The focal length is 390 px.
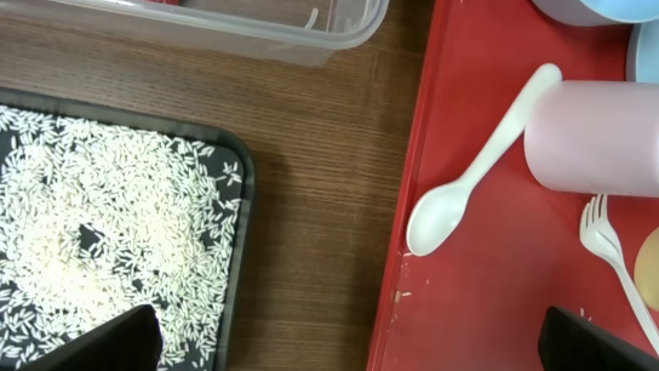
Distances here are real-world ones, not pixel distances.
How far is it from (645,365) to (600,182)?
192mm

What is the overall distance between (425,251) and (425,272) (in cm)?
1.6

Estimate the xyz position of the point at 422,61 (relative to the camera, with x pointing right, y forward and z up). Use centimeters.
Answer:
(6.2, 25.7, 8.2)

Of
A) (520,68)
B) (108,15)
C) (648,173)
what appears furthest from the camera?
(520,68)

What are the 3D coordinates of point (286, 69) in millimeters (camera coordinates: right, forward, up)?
(-26, 247, 72)

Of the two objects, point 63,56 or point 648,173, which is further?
point 63,56

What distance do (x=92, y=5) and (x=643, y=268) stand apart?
0.373 meters

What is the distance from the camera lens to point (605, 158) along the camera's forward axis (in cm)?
20.6

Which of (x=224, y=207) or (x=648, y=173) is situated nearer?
(x=648, y=173)

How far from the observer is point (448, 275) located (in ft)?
0.885

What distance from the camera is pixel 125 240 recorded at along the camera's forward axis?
0.791ft

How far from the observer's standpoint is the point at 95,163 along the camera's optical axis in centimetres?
23.5

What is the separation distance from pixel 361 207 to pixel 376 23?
134 millimetres

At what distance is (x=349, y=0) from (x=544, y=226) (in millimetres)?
206

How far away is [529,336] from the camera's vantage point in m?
0.282

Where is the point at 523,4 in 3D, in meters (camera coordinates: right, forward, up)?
(0.133, 0.260, 0.124)

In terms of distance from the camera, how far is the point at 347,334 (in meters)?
0.267

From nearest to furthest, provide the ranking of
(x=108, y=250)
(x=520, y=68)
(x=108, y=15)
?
(x=108, y=15) → (x=108, y=250) → (x=520, y=68)

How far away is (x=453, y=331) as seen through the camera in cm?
27.4

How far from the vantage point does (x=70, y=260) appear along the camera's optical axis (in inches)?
9.39

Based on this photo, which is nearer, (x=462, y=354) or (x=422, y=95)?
(x=422, y=95)

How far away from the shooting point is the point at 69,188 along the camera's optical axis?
23.5cm

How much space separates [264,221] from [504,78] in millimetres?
188
